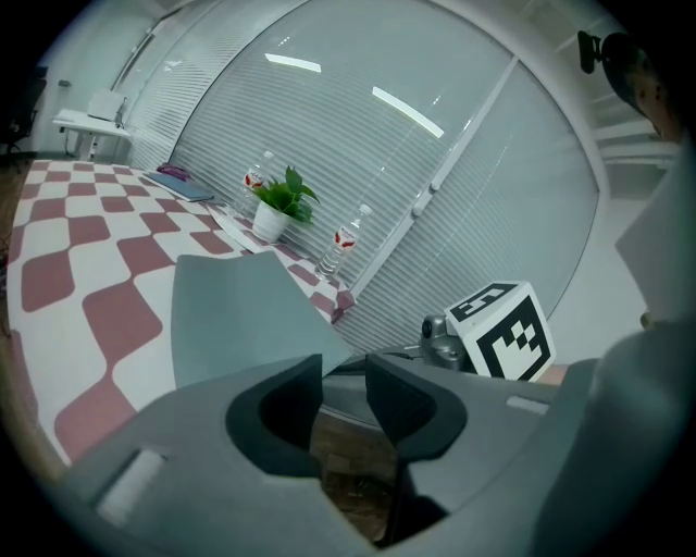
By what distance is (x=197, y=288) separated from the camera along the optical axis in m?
0.153

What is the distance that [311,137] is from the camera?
450 millimetres

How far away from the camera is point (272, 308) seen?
177 mm

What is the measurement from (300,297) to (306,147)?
20.99 inches

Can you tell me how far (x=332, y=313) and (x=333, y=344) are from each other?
0.581ft

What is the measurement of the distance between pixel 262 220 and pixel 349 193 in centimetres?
28.4

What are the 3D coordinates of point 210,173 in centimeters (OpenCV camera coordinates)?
(-54.8, -41.2, 47.8)

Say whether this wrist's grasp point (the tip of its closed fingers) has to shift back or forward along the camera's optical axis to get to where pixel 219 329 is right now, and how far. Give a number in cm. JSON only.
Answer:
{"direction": "forward", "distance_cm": 2.2}

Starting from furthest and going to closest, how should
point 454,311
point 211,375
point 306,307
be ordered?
point 306,307, point 454,311, point 211,375

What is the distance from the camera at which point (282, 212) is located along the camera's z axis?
399 millimetres

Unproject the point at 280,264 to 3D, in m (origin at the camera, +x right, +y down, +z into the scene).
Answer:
(-0.106, -0.018, 0.246)

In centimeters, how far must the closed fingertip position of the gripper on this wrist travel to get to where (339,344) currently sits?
5.6

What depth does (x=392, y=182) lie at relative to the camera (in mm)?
489

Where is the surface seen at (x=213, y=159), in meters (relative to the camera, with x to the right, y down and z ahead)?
(-0.534, -0.467, 0.462)

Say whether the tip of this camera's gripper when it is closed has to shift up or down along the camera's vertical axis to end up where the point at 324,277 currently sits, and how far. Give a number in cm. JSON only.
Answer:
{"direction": "up", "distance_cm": 4.9}

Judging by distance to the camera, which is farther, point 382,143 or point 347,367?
point 382,143

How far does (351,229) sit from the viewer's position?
15.92 inches

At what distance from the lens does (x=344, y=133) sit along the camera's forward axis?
0.444 m

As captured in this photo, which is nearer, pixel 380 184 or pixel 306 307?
pixel 306 307

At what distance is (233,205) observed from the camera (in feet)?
1.653

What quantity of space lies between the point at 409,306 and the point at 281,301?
1.730 feet

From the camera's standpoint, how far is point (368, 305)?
604mm

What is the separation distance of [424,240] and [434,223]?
7.0 centimetres

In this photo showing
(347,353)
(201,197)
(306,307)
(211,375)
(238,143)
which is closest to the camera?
(211,375)

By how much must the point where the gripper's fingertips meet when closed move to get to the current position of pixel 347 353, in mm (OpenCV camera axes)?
(-8, 22, 43)

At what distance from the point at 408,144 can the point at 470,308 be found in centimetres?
58.5

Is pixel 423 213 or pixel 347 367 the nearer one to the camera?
pixel 347 367
